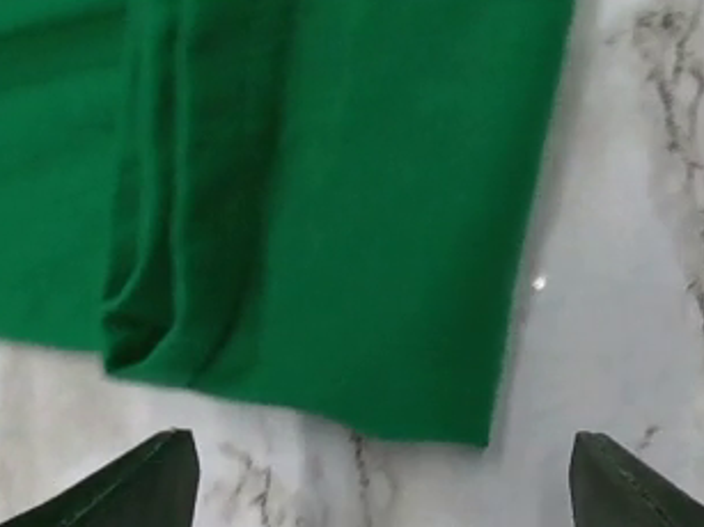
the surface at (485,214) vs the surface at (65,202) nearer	surface at (485,214)
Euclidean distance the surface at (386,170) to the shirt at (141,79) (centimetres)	4
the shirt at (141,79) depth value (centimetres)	16
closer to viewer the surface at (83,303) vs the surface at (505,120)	surface at (505,120)
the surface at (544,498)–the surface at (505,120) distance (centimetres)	7
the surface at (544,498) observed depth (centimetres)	17
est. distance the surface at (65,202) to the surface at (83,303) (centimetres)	2
